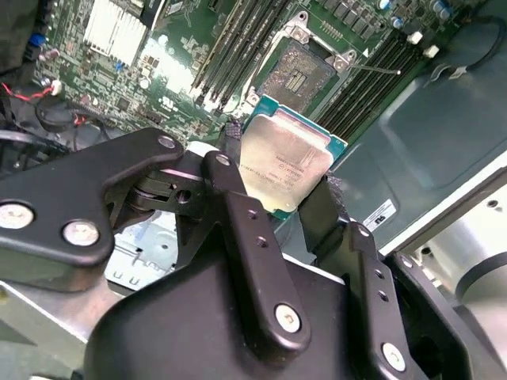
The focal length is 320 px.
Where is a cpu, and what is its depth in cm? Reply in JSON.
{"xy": [287, 158], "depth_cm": 14.2}
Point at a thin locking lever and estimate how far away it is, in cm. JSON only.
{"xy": [376, 70], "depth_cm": 28.6}
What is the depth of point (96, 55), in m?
0.29
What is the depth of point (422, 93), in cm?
28.0
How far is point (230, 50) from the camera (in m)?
0.28
